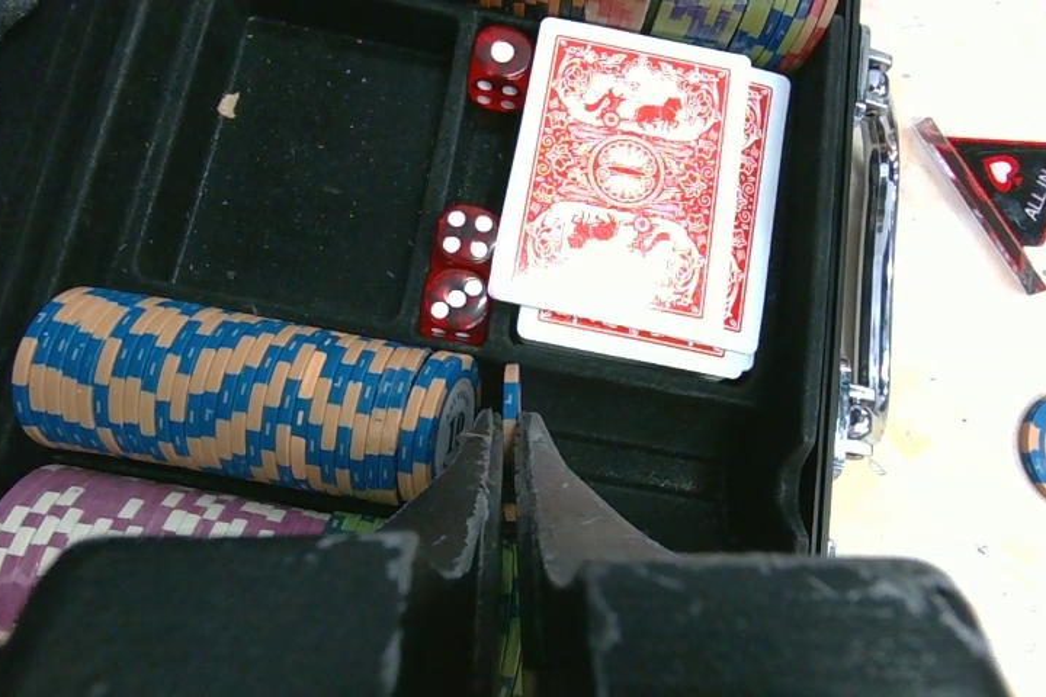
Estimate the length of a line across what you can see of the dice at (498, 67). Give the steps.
Real span ~ 1.7 cm
Opposite edges: (470, 62), (529, 74)
Span in pixels = sqrt((529 - 470)**2 + (74 - 62)**2) = 60 px
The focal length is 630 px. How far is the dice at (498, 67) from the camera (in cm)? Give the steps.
Depth = focal length * real span / span in pixels = 630 * 1.7 / 60 = 17.9 cm
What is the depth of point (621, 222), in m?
0.172
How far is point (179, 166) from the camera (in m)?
0.173
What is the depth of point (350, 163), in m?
0.191
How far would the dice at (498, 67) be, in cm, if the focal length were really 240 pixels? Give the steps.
Depth = focal length * real span / span in pixels = 240 * 1.7 / 60 = 6.8 cm
